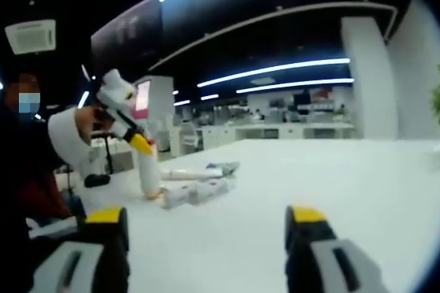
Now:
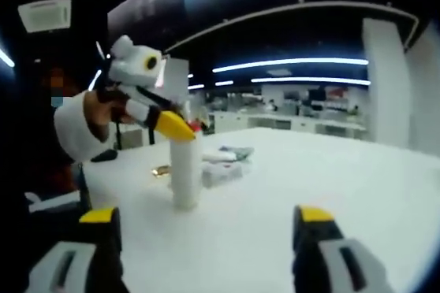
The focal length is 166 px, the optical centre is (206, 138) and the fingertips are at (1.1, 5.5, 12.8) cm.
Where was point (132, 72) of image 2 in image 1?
[117, 101]
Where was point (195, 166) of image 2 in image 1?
[183, 186]
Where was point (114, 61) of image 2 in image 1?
[103, 87]
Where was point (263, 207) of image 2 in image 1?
[249, 219]
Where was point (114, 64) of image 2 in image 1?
[103, 89]
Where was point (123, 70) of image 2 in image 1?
[110, 97]
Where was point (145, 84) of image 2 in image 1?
[124, 110]
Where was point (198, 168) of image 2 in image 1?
[186, 187]
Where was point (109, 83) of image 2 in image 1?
[98, 104]
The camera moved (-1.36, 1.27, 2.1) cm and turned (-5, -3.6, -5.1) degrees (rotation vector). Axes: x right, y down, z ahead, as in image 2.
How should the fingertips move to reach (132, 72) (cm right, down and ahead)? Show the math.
Same point in image 1: (117, 101)
Lens distortion: too large to triangulate
Depth by eye ≈ 21.5 cm
Right of the camera ≈ -11.0 cm
Down from the camera ≈ -9.8 cm
From the fingertips = (right, down, depth) − fingertips = (-11.0, -9.8, 21.5) − (1.1, 5.5, 12.8) = (-12.1, -15.3, 8.7) cm
Between the fingers? no
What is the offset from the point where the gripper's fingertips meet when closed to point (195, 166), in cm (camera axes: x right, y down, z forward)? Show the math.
Same point in image 1: (183, 186)
Lens distortion: small
Without the rotation = (183, 186) rotated by (5, 3.6, 5.1) degrees = (190, 169)
Shift in x = 190 − 195 = -5 px, too small to triangulate
Depth by eye ≈ 23.6 cm
Right of the camera = (x − centre x) × depth / focal length = (195 − 206) × 23.6 / 166 = -1.6 cm
Down from the camera = (y − centre y) × depth / focal length = (166 − 138) × 23.6 / 166 = 4.0 cm
From the fingertips = (right, down, depth) − fingertips = (-1.6, 4.0, 23.6) − (1.1, 5.5, 12.8) = (-2.7, -1.5, 10.8) cm
Between the fingers? no
